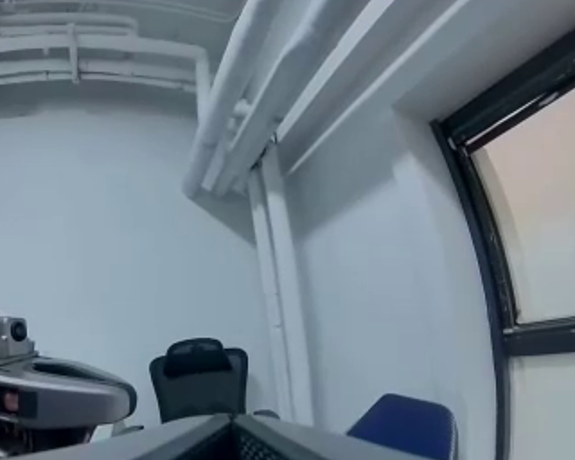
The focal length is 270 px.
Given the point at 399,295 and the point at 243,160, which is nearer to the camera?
the point at 399,295

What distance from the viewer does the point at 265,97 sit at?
115.8 centimetres

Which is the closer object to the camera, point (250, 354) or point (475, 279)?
point (475, 279)

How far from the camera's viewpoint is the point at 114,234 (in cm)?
138.0

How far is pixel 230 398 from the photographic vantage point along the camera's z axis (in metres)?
1.183

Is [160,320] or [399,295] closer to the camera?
[399,295]

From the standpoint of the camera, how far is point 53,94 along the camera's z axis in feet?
4.858

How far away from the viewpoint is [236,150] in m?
1.449

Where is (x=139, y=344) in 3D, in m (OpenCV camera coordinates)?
(-0.794, 0.603, 1.224)

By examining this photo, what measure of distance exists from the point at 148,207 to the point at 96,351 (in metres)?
0.915

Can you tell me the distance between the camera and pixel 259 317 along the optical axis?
1658mm

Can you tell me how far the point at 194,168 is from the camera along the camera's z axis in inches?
59.18

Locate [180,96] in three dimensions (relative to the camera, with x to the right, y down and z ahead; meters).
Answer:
(-0.798, -1.098, 2.008)

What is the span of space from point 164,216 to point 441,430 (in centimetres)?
167.2

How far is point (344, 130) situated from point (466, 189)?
1.908 feet

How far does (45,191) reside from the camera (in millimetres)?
1248

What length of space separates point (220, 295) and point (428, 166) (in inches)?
49.91
